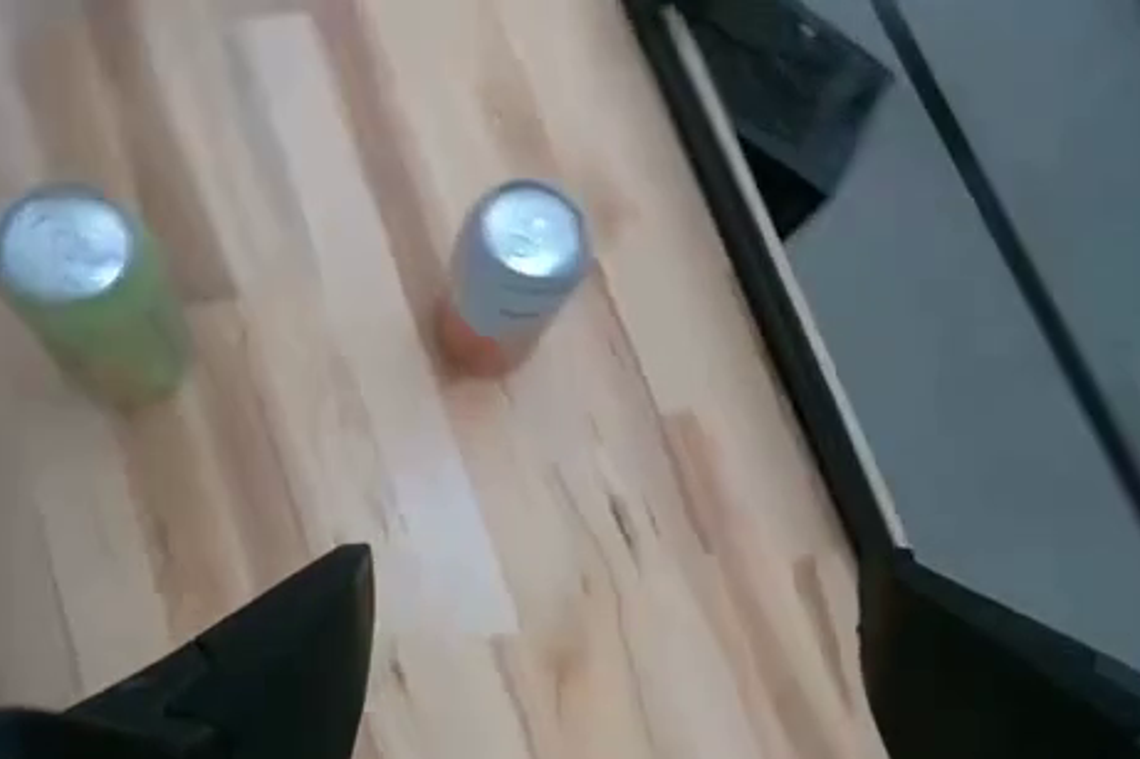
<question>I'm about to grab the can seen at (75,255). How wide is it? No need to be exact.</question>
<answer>The can seen at (75,255): about 0.07 m.</answer>
